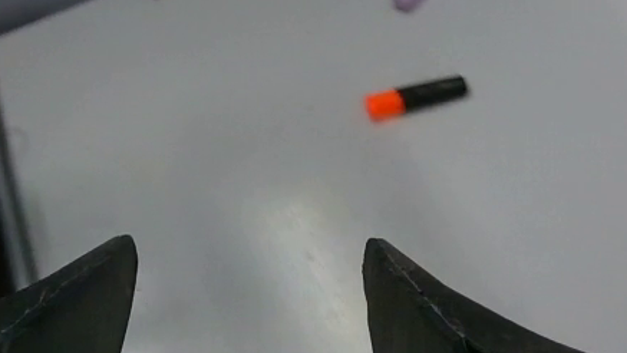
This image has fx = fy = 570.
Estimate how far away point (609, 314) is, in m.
0.463
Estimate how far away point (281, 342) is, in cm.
48.9
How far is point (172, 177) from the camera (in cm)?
59.0
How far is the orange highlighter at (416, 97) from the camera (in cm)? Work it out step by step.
Actual span: about 10.5 cm
Endpoints: (366, 109), (466, 86)
Span in the image = sqrt((466 - 366)^2 + (109 - 86)^2) = 103 px
Distance = focal length * actual span / span in the image = 570 * 10.5 / 103 = 58.1 cm
